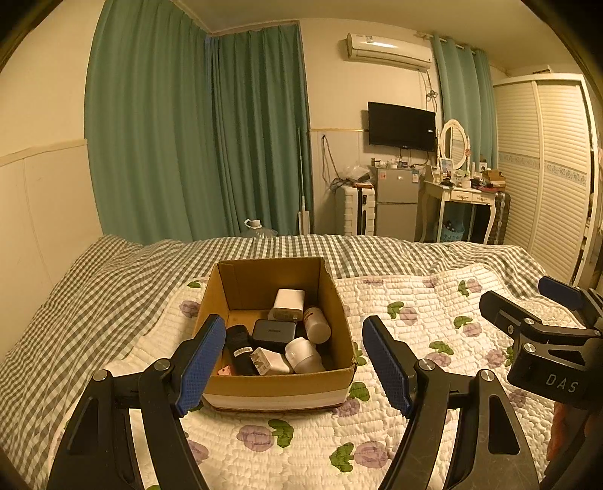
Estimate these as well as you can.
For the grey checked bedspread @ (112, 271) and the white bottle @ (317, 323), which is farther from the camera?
the grey checked bedspread
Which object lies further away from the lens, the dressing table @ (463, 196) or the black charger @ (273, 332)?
the dressing table
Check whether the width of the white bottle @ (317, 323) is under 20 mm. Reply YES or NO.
NO
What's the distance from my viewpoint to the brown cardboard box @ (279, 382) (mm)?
about 206 mm
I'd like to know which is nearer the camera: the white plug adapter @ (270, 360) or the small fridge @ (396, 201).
the white plug adapter
